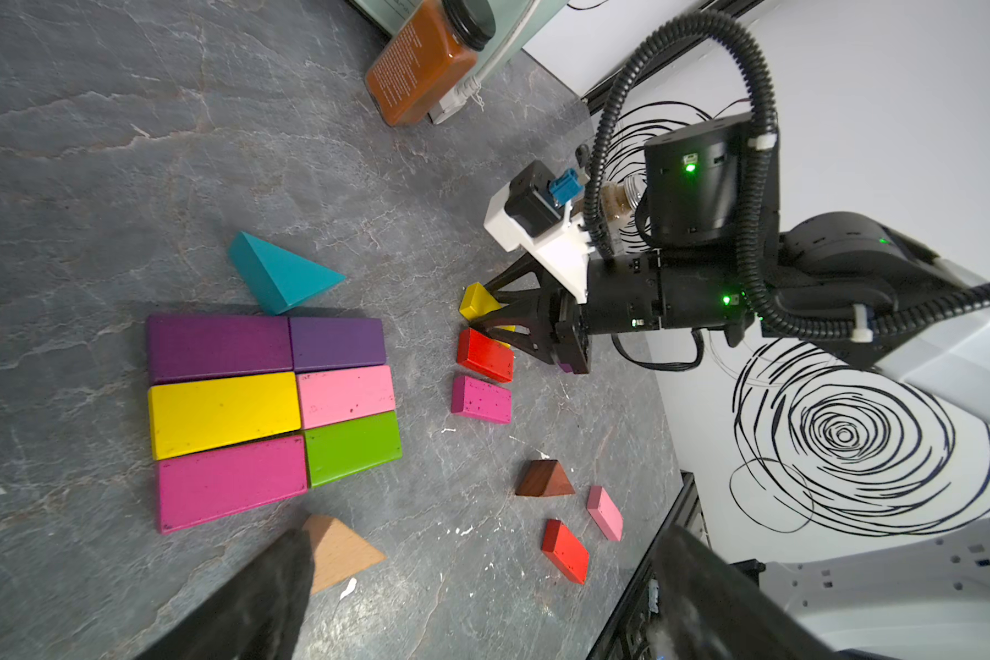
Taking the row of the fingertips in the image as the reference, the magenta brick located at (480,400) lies above it.
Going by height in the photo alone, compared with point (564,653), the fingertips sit higher.
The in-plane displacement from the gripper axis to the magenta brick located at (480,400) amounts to 0.001 m to the left and 0.098 m down.
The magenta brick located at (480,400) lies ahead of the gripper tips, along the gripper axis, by 0.190 m.
